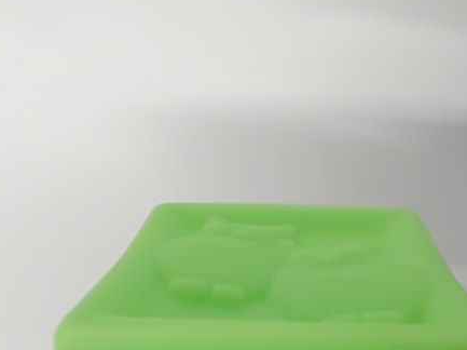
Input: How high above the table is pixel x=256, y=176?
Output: 0.000 m.
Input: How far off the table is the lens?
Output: 0.213 m.
